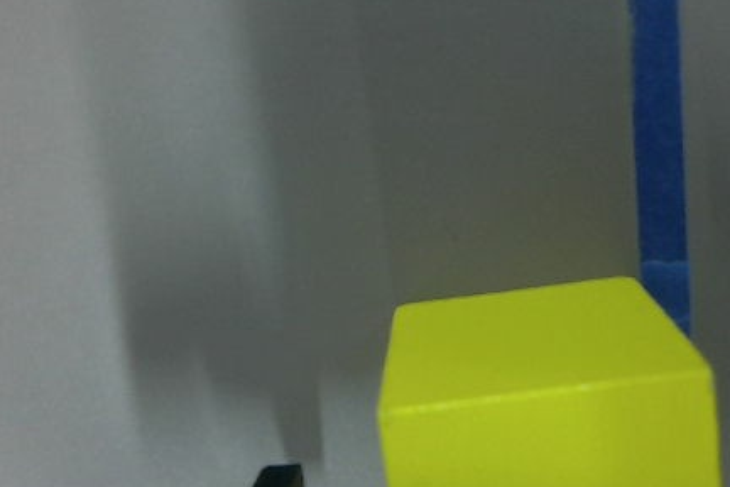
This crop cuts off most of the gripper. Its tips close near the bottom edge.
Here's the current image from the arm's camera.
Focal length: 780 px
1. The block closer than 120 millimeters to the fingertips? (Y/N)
Y
